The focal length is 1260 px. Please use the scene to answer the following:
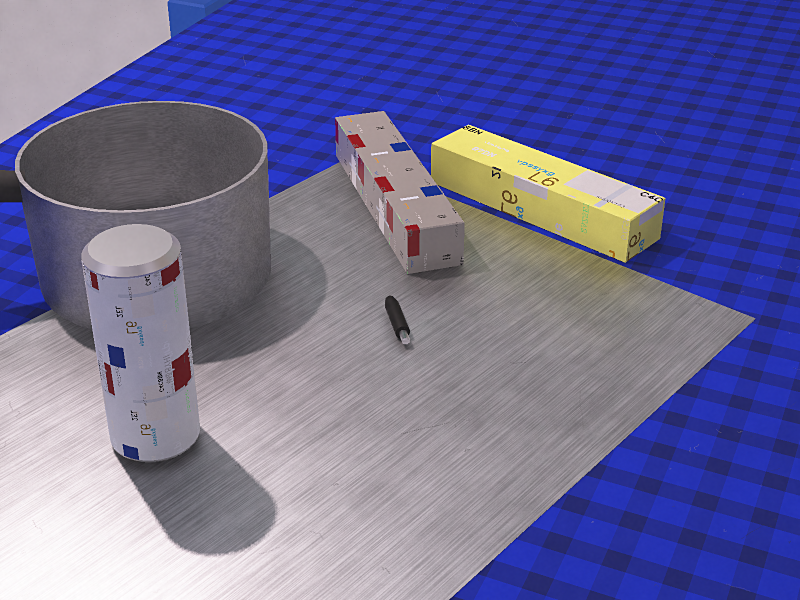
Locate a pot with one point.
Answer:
[148, 176]

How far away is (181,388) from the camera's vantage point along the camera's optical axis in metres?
0.71

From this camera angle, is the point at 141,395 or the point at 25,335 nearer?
the point at 141,395

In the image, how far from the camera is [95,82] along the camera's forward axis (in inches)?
106.43

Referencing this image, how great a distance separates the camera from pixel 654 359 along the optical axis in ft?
2.69

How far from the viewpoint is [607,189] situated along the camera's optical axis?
940 millimetres

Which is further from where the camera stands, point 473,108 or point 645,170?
point 473,108

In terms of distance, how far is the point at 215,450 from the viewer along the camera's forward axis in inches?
29.20

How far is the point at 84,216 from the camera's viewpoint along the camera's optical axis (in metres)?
0.79

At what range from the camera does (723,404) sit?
78.0 centimetres

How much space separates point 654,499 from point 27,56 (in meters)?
2.42

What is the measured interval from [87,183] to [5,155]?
169 mm

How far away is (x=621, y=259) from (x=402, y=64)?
40.5cm

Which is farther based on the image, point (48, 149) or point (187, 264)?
point (48, 149)

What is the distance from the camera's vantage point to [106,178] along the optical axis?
0.94m

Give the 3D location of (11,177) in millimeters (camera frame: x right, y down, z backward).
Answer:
(-257, -81, -830)

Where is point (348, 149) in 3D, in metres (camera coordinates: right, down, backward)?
(-0.042, -0.122, -1.017)

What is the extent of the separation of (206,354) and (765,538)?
0.37 m
